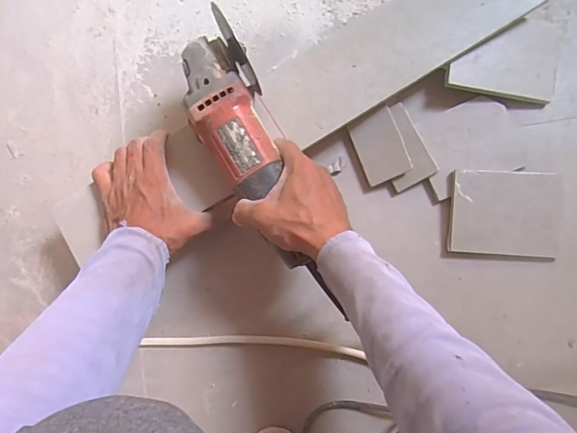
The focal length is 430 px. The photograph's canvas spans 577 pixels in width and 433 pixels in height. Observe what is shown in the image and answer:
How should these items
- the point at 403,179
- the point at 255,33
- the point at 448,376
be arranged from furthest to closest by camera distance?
the point at 255,33 > the point at 403,179 > the point at 448,376

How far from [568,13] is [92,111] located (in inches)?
23.28

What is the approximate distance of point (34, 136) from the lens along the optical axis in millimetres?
578

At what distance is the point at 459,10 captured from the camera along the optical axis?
1.546 feet

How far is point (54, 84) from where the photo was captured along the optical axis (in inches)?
22.80

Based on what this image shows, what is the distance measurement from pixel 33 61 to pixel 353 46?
0.436 metres

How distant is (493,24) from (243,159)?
31.0 centimetres

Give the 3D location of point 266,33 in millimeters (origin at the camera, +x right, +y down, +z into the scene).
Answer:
(-28, -235, 550)

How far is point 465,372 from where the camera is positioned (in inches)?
10.94

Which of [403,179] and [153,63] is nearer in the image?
[403,179]

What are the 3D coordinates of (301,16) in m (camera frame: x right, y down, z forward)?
(0.016, -0.254, 0.544)

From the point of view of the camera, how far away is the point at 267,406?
501 mm

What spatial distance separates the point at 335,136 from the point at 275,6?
0.629 ft

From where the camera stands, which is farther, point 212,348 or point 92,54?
point 92,54

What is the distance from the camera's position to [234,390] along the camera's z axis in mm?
507

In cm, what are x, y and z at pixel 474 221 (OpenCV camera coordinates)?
(20.5, 0.6, 47.3)

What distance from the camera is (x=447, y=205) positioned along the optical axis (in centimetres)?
48.7

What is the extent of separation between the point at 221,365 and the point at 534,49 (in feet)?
1.689

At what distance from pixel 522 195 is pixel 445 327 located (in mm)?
237

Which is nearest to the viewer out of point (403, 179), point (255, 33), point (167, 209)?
point (167, 209)

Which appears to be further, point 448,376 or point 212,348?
point 212,348

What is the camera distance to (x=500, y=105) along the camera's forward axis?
48.8cm

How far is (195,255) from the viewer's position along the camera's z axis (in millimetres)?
534
